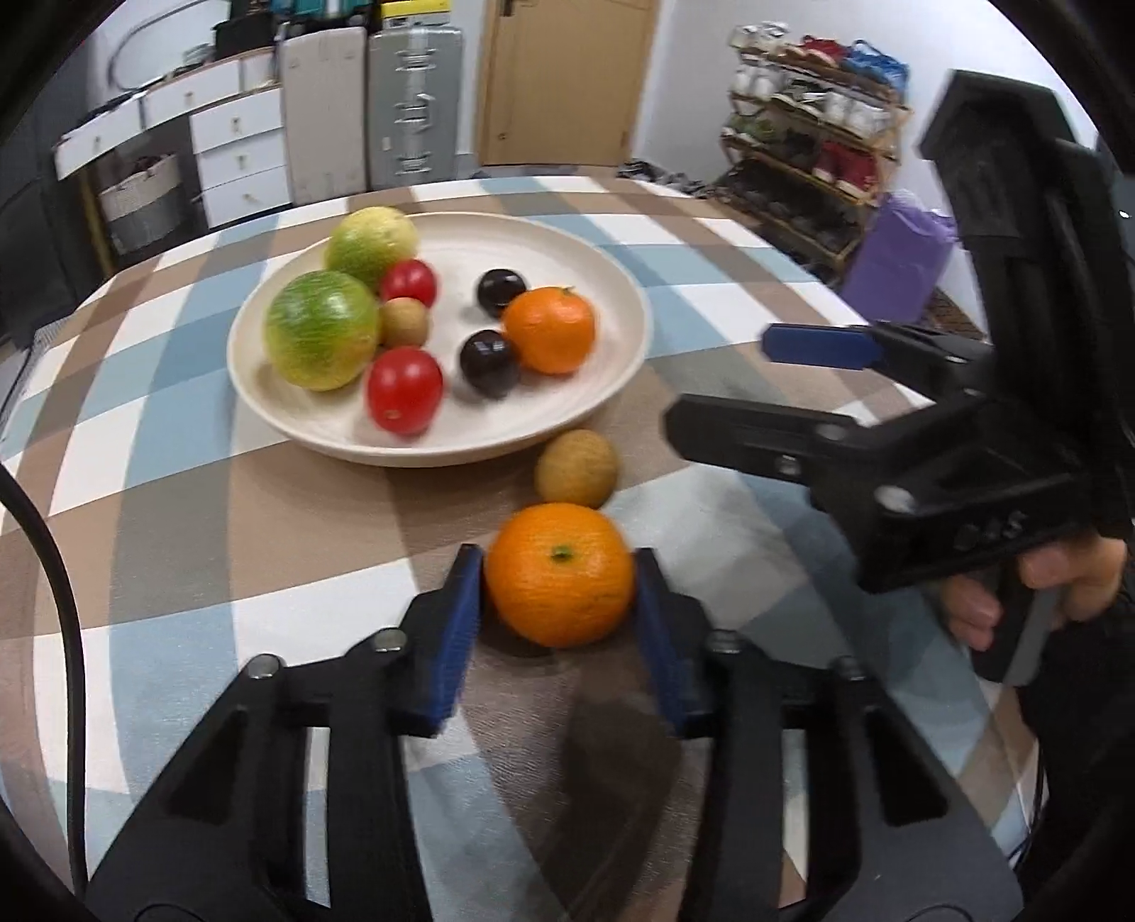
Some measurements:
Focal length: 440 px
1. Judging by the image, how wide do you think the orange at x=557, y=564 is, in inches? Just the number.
1.5
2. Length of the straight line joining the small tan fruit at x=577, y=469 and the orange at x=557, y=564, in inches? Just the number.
1.9
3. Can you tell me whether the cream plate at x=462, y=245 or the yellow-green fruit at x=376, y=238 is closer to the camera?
yellow-green fruit
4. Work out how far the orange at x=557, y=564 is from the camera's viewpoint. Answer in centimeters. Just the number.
10.7
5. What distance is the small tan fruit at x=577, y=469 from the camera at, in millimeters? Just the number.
150
